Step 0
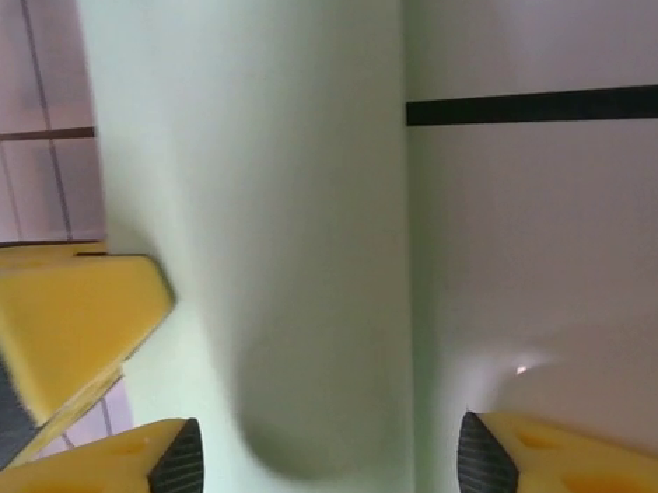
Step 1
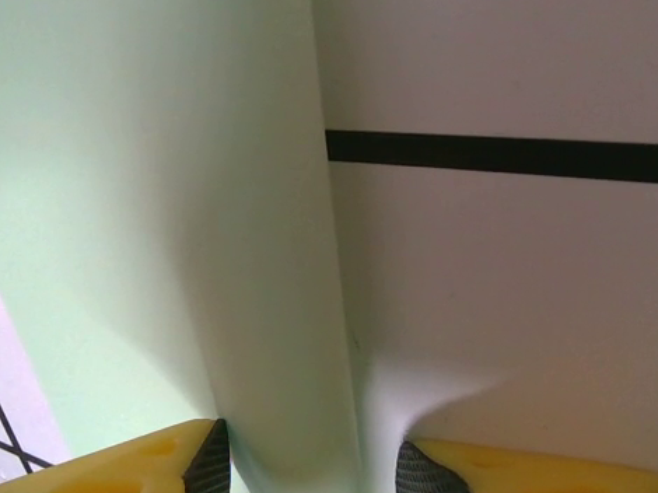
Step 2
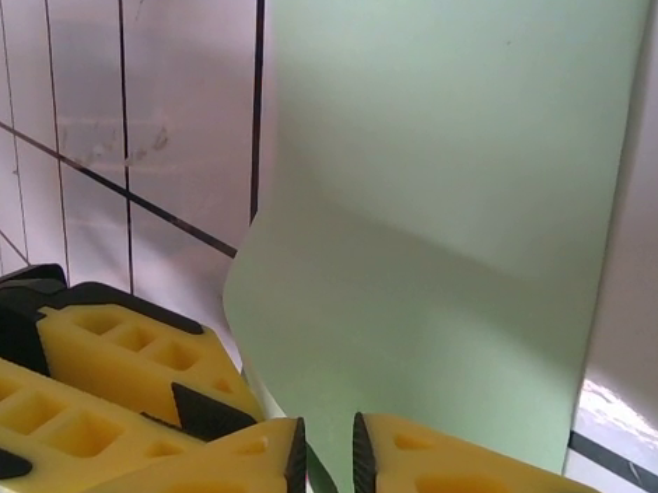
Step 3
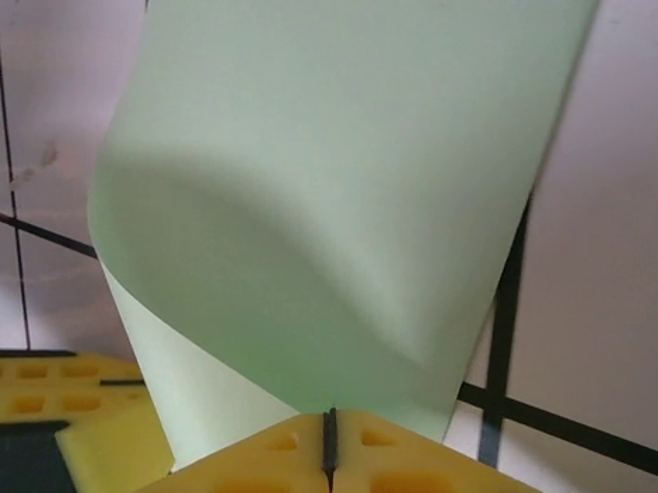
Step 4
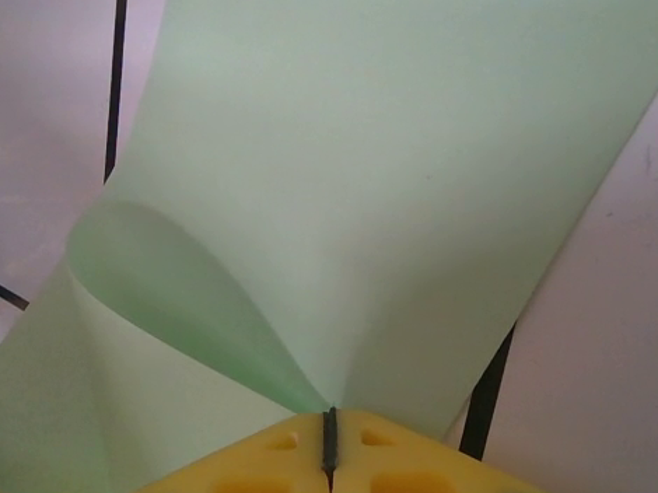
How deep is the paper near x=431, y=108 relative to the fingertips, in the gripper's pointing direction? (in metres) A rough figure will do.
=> Roughly 0.02 m ahead of the tips.
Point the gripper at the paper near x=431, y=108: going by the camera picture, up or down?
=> Should be up.
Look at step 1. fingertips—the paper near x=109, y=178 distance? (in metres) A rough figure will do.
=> 0.06 m in a straight line.
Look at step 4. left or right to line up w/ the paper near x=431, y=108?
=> Right, judging by the image.
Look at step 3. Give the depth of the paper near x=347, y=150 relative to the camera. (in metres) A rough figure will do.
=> 0.11 m or so.
